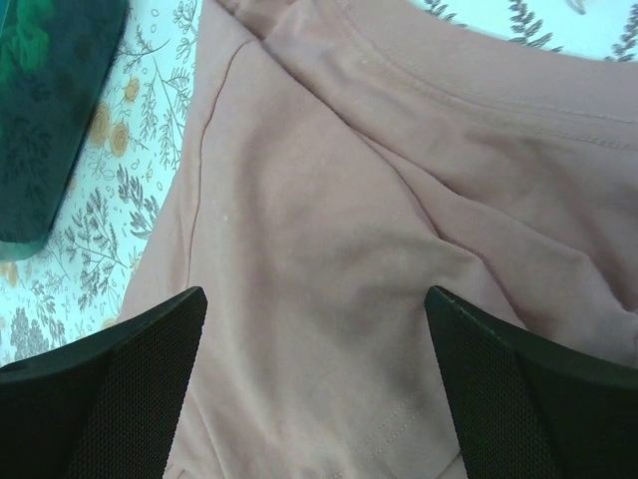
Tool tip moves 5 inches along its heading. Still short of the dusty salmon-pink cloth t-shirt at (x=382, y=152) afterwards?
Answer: No
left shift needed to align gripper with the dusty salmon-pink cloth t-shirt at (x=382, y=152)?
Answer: No
